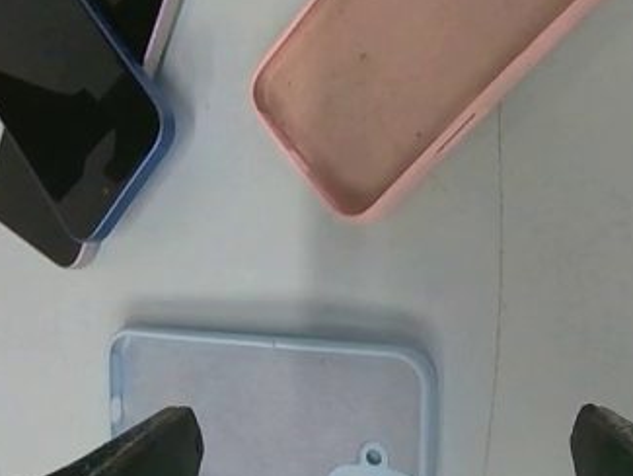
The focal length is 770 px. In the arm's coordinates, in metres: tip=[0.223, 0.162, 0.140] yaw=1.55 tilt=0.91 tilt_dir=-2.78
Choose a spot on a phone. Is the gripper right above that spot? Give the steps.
Phone: pixel (73, 96)
Spot straight below the gripper: (547, 364)
Offset right in the picture ≈ -0.190 m
Offset up in the picture ≈ 0.106 m
Picture right, in the arm's axes = (cos(yaw), sin(yaw)) = (cos(1.55), sin(1.55)) = (0.021, 1.000)
Picture up, in the arm's axes = (-sin(yaw), cos(yaw)) = (-1.000, 0.021)
Move = offset right * picture right + offset up * picture up = -0.190 * (0.021, 1.000) + 0.106 * (-1.000, 0.021) = (-0.110, -0.188) m
Target = tip + move = (0.223, 0.162) + (-0.110, -0.188) = (0.113, -0.026) m
Length of the move = sqrt((-0.110)^2 + (-0.188)^2) = 0.218 m
Lined up (within 0.02 m)? 0.218 >= 0.02, so no
